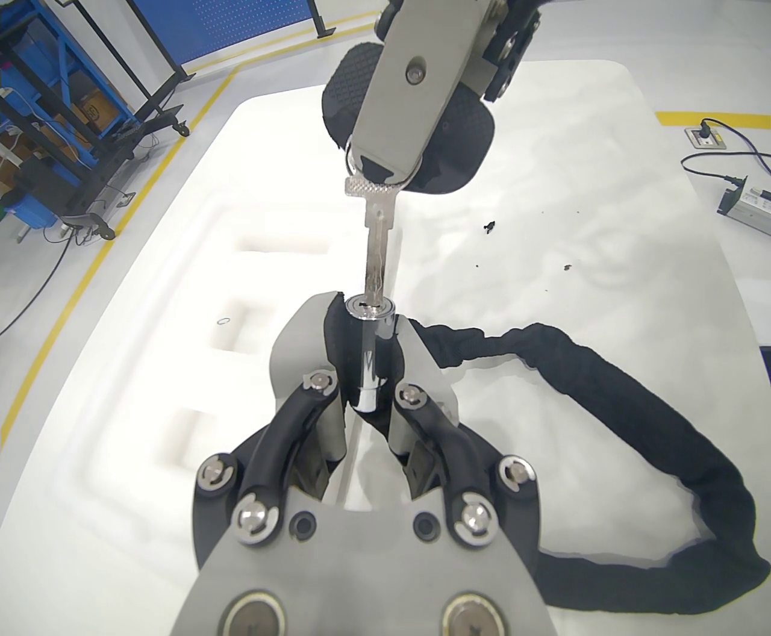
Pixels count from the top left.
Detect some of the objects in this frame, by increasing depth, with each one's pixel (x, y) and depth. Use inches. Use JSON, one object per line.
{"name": "black wheeled stand", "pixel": [68, 188], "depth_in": 61.0}
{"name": "cardboard box", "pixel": [96, 106], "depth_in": 77.8}
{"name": "black wheeled stand", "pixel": [322, 31], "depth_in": 85.6}
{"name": "blue pegboard", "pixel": [190, 30], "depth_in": 89.3}

